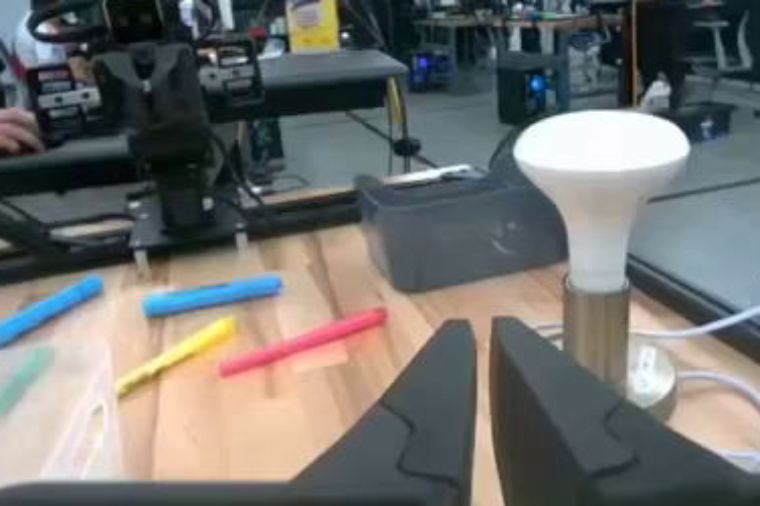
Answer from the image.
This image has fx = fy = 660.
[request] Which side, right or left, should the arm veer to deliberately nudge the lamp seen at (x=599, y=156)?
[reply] right
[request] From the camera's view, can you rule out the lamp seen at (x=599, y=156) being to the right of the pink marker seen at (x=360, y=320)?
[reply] no
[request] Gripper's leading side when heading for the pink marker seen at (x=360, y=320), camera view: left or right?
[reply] left
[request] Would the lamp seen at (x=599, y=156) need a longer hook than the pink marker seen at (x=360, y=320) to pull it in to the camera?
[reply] no
